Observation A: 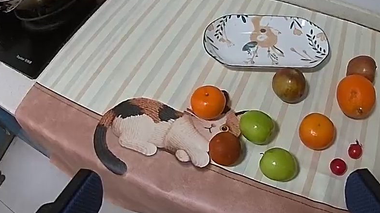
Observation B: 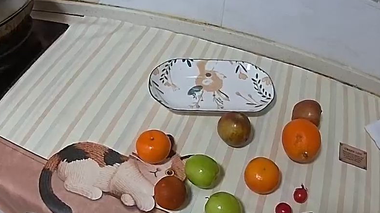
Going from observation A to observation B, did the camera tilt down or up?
up

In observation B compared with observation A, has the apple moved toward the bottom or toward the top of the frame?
toward the bottom

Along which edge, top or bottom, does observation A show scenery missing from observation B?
bottom

